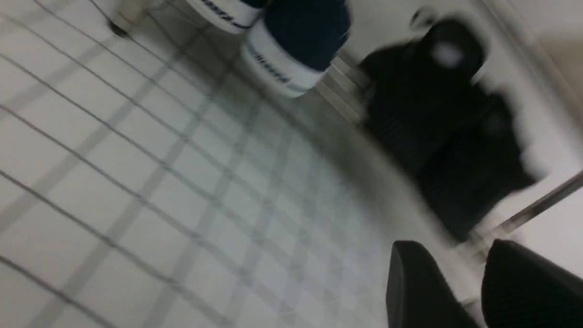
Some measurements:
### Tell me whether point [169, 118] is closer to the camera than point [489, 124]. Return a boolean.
True

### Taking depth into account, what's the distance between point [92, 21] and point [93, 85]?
~80 mm.

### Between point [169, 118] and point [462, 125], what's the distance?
~260 mm.

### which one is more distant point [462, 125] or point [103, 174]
Point [462, 125].

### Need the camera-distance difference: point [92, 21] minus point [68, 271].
~146 mm.

